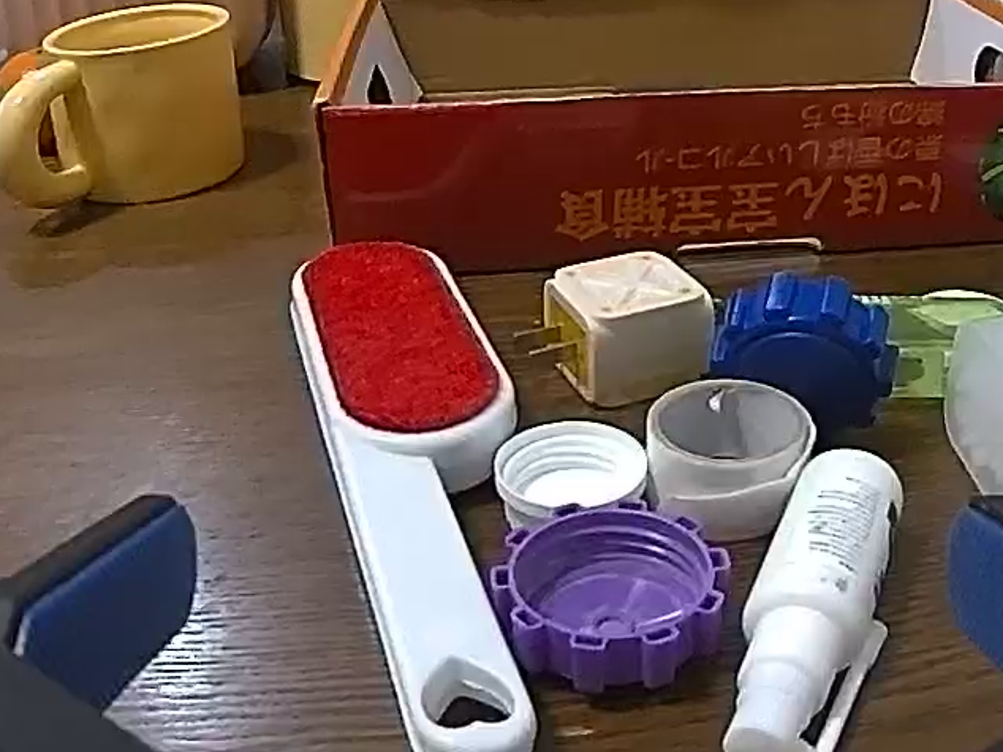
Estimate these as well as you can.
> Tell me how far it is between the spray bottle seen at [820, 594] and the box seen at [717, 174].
Estimated: 0.222 m.
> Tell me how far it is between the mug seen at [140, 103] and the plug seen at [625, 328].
Estimated: 0.281 m.
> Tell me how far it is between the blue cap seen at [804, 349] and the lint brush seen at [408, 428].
Estimated: 0.109 m.
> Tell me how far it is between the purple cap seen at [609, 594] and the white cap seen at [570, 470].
Estimated: 0.044 m.
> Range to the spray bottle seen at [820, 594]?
Looks like 0.244 m.
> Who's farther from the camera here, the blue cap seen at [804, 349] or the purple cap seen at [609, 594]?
the blue cap
